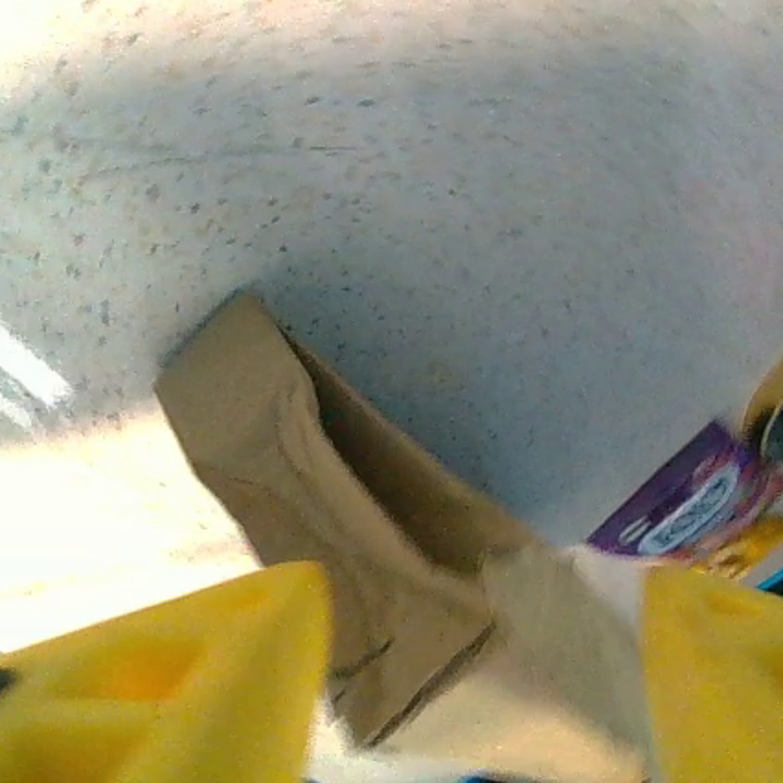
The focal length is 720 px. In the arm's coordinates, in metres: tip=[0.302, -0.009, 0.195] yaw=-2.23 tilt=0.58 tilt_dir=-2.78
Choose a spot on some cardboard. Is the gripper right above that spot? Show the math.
Cardboard: pixel (315, 475)
Where the gripper would land: (181, 81)
Gap right in the picture ≈ -0.004 m
Gap up in the picture ≈ -0.083 m
Picture right, in the arm's axes = (cos(yaw), sin(yaw)) = (cos(-2.23), sin(-2.23)) = (-0.612, -0.790)
Picture up, in the arm's axes = (-sin(yaw), cos(yaw)) = (0.790, -0.612)
Move = gap right · picture right + gap up · picture up = -0.004 · (-0.612, -0.790) + (-0.083) · (0.790, -0.612) = (-0.063, 0.054) m
Target = tip + move = (0.302, -0.009) + (-0.063, 0.054) = (0.239, 0.045) m
Distance to move = √((-0.063)² + 0.054²) = 0.083 m
Lined up (within 0.02 m)? 0.083 ≥ 0.02, so no
